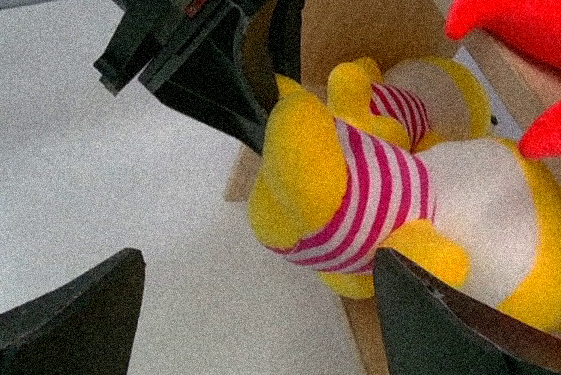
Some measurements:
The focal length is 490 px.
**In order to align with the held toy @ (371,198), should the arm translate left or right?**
Right.

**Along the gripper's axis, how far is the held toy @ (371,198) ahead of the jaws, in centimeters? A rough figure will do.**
Approximately 5cm.

